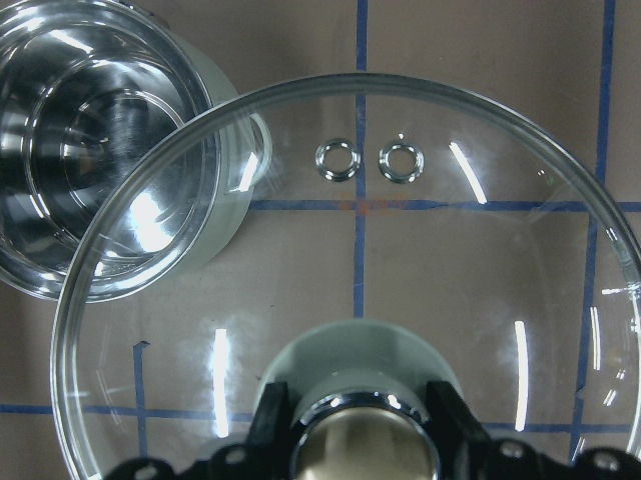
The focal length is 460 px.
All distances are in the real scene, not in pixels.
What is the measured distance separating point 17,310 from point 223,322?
0.779 ft

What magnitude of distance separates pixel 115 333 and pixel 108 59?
287 millimetres

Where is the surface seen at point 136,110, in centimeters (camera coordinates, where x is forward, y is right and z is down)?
(43.9, -18.0, -12.0)

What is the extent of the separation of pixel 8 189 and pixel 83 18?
0.539ft

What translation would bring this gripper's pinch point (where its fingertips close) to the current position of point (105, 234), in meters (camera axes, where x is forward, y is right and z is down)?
(0.027, -0.100, -0.061)

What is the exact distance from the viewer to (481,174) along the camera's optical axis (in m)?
0.452

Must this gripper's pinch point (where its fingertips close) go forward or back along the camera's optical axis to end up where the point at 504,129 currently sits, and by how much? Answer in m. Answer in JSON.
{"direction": "forward", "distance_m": 0.026}

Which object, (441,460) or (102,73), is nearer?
(441,460)

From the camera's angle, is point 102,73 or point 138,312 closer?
point 102,73

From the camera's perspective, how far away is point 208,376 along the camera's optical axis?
0.510m

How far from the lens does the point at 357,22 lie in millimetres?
455

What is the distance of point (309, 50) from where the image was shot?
1.514 ft

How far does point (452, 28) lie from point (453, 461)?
42.7 centimetres

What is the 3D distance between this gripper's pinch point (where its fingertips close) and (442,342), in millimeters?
350

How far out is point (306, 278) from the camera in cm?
48.9

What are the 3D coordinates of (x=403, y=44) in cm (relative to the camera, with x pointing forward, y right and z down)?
(45.4, 7.5, -18.9)

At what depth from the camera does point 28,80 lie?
0.400 meters

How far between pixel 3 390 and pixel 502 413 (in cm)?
56.3

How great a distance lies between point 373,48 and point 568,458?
18.65 inches

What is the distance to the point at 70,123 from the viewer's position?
0.436 metres

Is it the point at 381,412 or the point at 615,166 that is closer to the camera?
the point at 381,412

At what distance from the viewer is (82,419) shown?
0.192 m

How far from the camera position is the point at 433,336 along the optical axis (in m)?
0.487

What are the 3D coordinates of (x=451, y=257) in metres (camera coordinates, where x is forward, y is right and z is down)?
(0.475, 0.128, 0.021)

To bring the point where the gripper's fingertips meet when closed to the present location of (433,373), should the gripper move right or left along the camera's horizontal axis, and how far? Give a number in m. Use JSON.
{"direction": "right", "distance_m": 0.024}

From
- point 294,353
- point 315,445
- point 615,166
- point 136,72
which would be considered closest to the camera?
point 315,445

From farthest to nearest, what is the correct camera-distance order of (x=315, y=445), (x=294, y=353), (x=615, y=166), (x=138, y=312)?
(x=138, y=312) → (x=615, y=166) → (x=294, y=353) → (x=315, y=445)
